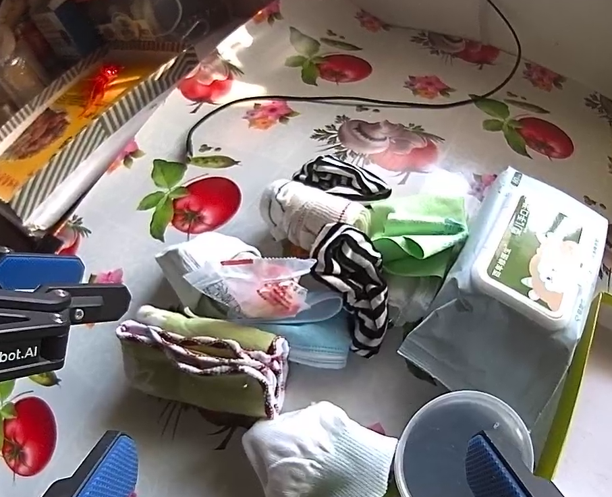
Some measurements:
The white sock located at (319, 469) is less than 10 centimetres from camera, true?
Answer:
no
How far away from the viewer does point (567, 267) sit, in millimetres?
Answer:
It's about 213 millimetres away.
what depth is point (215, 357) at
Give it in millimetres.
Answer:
The camera is 227 millimetres from point (215, 357).
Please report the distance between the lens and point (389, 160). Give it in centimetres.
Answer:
37.0 centimetres, roughly.
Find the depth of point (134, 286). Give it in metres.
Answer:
0.323 metres from the camera.
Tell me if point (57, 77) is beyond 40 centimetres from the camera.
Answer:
yes
